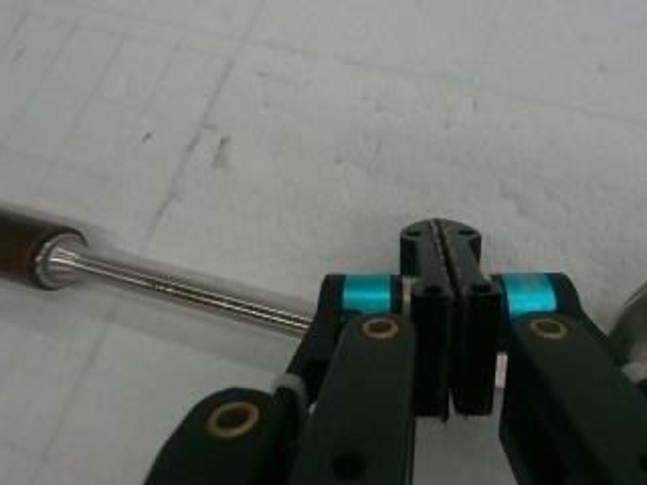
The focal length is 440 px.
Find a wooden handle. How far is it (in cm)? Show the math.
Pixel: (5, 237)
Edge pixels: (6, 277), (23, 215)
Apparent size = sqrt((23 - 6)^2 + (277 - 215)^2) = 64 px
Actual size: about 1.7 cm
Distance from the camera = focal length * actual size / apparent size = 440 * 1.7 / 64 = 11.7 cm
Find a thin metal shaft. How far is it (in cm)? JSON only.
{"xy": [69, 263], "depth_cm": 11.4}
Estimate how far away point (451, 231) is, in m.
0.09
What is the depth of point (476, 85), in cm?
12.7
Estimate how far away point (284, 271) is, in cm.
11.6
